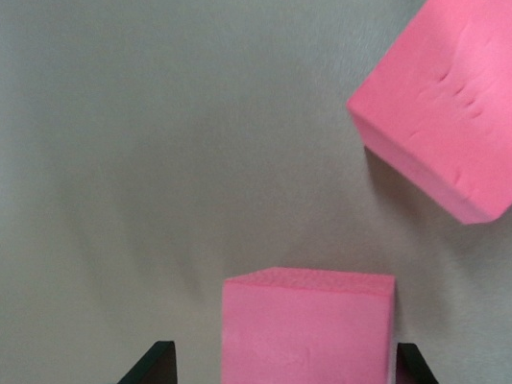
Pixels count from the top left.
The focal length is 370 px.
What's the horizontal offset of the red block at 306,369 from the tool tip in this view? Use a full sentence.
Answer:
The lateral offset of the red block at 306,369 from the gripper fingertips is 0.010 m to the right.
